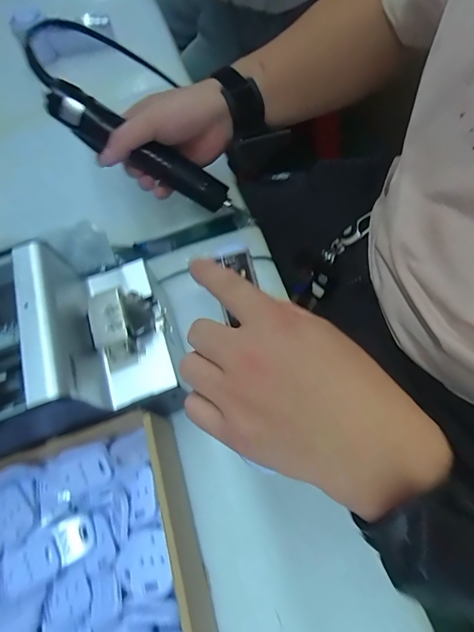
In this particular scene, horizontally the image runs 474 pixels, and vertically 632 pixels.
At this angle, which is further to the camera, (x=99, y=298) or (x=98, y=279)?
(x=98, y=279)

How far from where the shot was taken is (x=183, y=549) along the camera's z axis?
0.948 ft

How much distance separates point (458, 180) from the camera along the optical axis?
0.28 metres

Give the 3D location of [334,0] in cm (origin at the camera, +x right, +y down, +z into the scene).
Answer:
(9.8, -31.9, 36.2)

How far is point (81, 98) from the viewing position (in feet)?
1.19

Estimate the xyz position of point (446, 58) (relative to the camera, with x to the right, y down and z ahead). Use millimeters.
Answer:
(152, -187, 262)

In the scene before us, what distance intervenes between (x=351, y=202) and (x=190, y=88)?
0.33m

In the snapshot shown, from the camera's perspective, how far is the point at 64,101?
35.8 centimetres

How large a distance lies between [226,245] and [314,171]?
0.23m

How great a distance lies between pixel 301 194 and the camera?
0.58 meters

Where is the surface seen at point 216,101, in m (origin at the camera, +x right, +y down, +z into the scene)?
(-0.020, -0.212, 0.358)

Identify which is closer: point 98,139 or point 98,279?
point 98,279

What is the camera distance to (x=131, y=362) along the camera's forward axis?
0.30m

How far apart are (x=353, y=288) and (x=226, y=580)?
31.2 centimetres

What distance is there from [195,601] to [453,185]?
0.36 metres

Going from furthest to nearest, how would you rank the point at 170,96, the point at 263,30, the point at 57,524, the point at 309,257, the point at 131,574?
the point at 263,30
the point at 309,257
the point at 170,96
the point at 57,524
the point at 131,574

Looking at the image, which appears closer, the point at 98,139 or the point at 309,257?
the point at 98,139

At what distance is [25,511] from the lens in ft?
0.99

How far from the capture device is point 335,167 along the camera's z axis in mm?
566

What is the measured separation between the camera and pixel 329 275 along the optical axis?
0.48 m

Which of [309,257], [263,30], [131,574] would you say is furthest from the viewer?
[263,30]

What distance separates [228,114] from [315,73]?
0.10 m

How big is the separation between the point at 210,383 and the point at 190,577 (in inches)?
6.36
